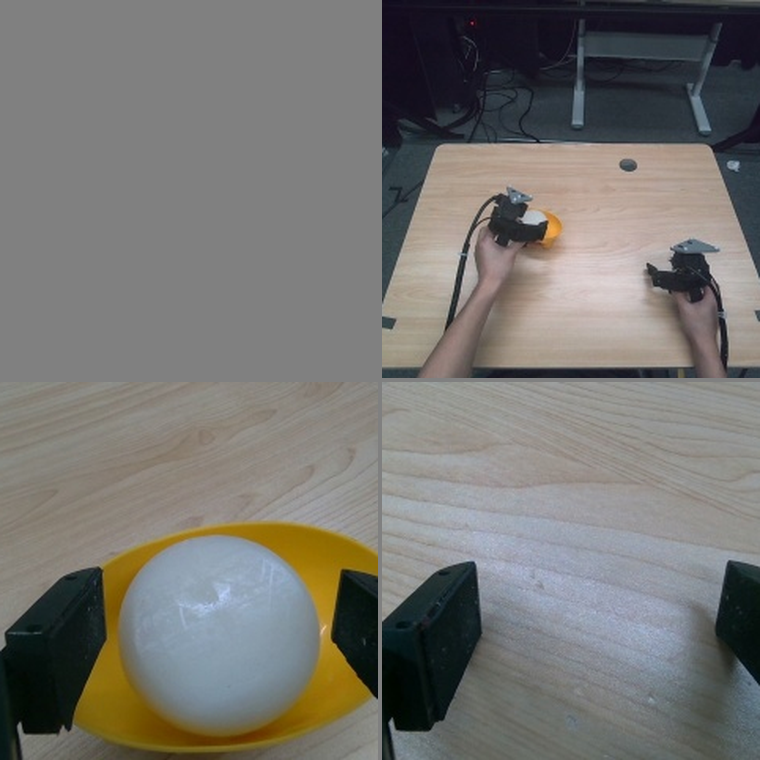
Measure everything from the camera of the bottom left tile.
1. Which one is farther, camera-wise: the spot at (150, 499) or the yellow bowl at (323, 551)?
The spot at (150, 499).
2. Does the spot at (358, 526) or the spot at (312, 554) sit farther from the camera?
The spot at (358, 526).
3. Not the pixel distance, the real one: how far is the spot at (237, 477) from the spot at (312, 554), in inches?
Approx. 3.9in.
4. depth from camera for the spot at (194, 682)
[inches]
Approx. 3.8in.
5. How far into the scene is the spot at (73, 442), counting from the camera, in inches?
Approx. 9.1in.
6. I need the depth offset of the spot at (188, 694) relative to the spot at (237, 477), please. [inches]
Approx. -4.8in.
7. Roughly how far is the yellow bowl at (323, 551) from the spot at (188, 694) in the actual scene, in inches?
Approx. 3.0in.
